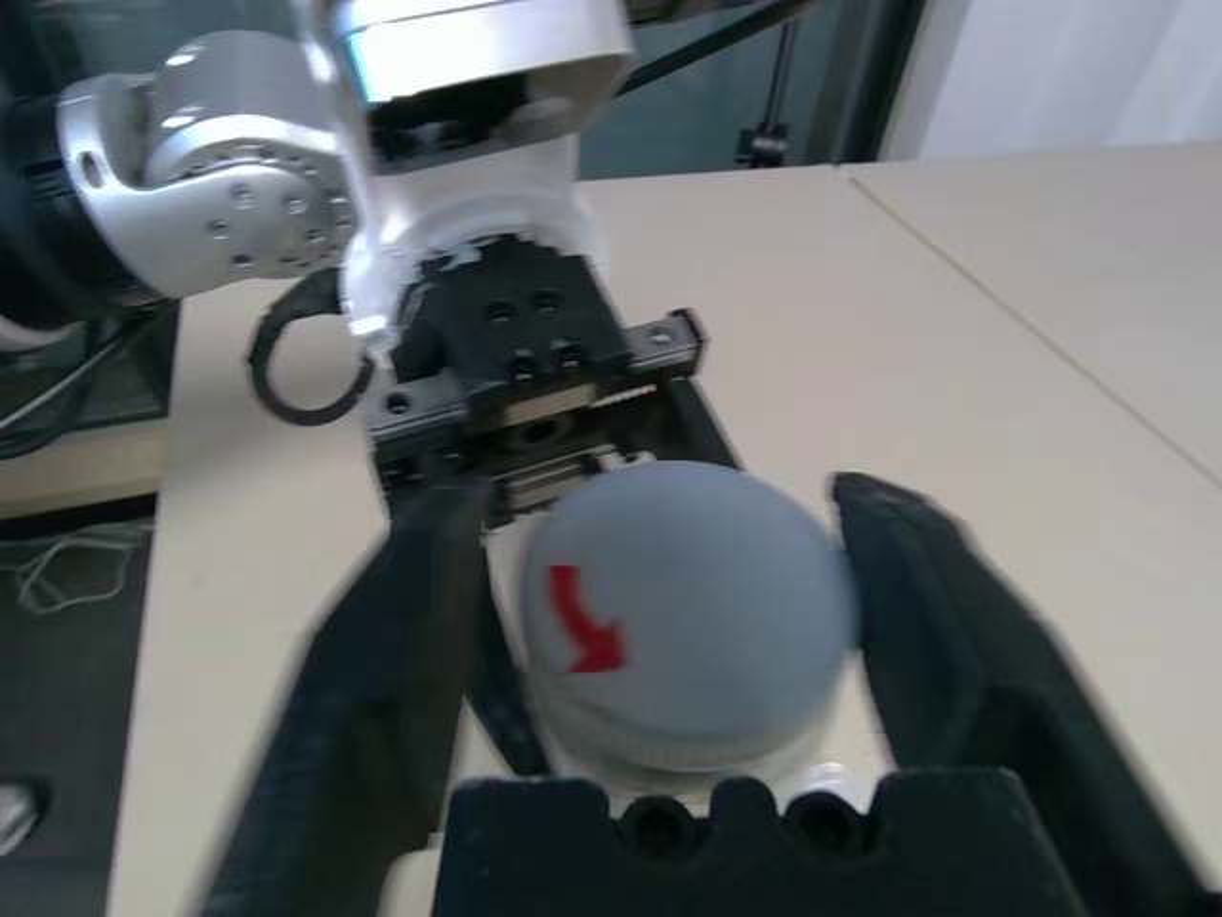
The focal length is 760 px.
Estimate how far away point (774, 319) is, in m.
0.578
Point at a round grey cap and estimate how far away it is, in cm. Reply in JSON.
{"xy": [669, 621], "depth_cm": 10.6}
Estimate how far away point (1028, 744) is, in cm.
7.5
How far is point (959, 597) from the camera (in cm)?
8.8
